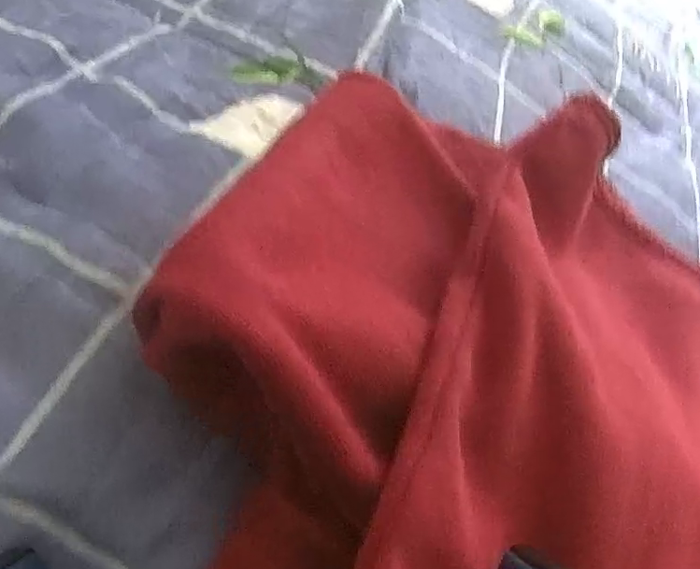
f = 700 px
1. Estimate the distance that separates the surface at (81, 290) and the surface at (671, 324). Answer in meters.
roughly 0.22 m
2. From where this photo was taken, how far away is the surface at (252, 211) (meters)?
roughly 0.18 m
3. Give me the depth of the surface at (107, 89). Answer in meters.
roughly 0.21 m
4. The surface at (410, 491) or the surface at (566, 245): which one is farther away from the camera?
the surface at (566, 245)
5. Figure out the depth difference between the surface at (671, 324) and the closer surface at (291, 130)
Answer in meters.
roughly 0.05 m
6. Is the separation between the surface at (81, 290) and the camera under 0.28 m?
yes
